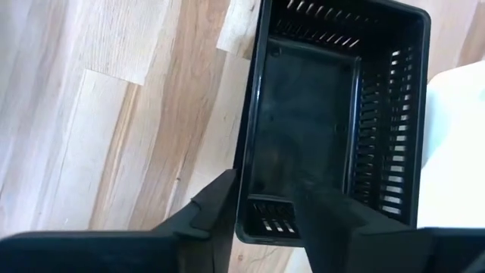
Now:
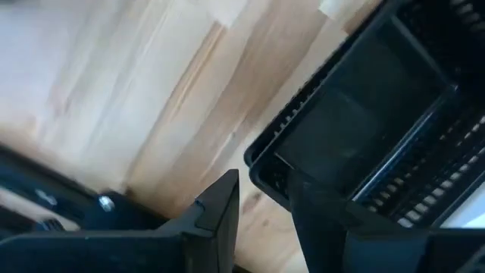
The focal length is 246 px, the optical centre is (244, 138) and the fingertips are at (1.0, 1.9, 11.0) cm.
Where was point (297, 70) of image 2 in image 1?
[217, 103]
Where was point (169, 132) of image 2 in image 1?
[114, 196]
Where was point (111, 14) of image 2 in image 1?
[27, 101]
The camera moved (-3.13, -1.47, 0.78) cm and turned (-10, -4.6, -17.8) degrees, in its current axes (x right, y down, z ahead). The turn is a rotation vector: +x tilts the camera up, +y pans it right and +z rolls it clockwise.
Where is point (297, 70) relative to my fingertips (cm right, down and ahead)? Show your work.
In image 1: (217, 103)
Lens distortion: small
Corrected for the turn = (217, 103) rotated by (10, 4.6, 17.8) degrees = (255, 55)
Shift in x = 255 - 297 = -42 px
Pixels from centre = 255 - 244 = 11 px
Depth = (focal length * move right - pixels from centre * move ahead) / shift = (246 * (-3.13) - 11 * 0.78) / (-42) = (-769.98 - 8.58) / (-42) = -778.56 / (-42) = 18.5 cm
Right of the camera = (x - centre x) * depth / focal length = (297 - 244) * 18.5 / 246 = 4.0 cm
Down from the camera = (y - centre y) * depth / focal length = (70 - 138) * 18.5 / 246 = -5.1 cm
From the fingertips = (right, down, depth) - fingertips = (4.0, -5.1, 18.5) - (1.0, 1.9, 11.0) = (3.0, -7.0, 7.5) cm
Between the fingers? no
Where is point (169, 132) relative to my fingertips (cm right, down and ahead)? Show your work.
In image 1: (114, 196)
Lens distortion: small
Corrected for the turn = (114, 196) rotated by (10, 4.6, 17.8) degrees = (135, 114)
Shift in x = 135 - 169 = -34 px
Pixels from centre = 135 - 244 = -109 px
Depth = (focal length * move right - pixels from centre * move ahead) / shift = (246 * (-3.13) - (-109) * 0.78) / (-34) = (-769.98 - (-85.02)) / (-34) = -684.96 / (-34) = 20.1 cm
Right of the camera = (x - centre x) * depth / focal length = (169 - 244) * 20.1 / 246 = -6.1 cm
Down from the camera = (y - centre y) * depth / focal length = (132 - 138) * 20.1 / 246 = -0.5 cm
From the fingertips = (right, down, depth) - fingertips = (-6.1, -0.5, 20.1) - (1.0, 1.9, 11.0) = (-7.1, -2.4, 9.1) cm
Between the fingers? no
